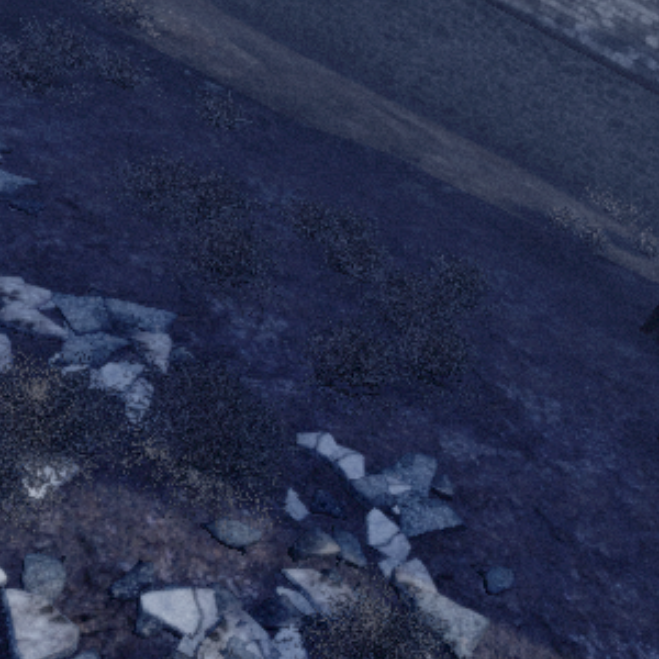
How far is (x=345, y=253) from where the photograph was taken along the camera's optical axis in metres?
8.63

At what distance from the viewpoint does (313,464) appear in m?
5.90

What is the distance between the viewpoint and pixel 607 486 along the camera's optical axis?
275 inches

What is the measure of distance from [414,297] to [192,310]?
8.81 ft

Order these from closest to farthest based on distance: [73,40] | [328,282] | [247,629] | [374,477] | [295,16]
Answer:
[247,629], [374,477], [328,282], [73,40], [295,16]

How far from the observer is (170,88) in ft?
39.3

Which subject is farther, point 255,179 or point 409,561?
point 255,179

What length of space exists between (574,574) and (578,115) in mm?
13845

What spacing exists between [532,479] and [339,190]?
6008mm

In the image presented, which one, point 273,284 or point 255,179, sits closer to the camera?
point 273,284

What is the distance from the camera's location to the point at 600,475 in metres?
7.11

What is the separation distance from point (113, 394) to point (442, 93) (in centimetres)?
1414

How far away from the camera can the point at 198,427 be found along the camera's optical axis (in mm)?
5400

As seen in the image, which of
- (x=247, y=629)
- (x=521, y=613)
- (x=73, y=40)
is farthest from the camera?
(x=73, y=40)

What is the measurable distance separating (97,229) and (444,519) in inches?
183

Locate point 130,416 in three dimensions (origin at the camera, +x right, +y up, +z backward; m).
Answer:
(-1.44, -0.68, -5.64)

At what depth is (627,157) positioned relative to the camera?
16.8 meters

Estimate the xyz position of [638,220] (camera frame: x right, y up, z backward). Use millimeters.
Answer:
(7805, 2754, -16881)

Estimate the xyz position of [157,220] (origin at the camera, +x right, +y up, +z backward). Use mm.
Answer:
(-1773, 1138, -8194)

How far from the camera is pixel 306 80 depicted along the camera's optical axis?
50.9 feet

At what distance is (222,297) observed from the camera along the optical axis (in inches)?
297

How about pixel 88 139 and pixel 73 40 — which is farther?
pixel 73 40

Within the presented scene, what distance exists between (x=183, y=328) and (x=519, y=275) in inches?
237
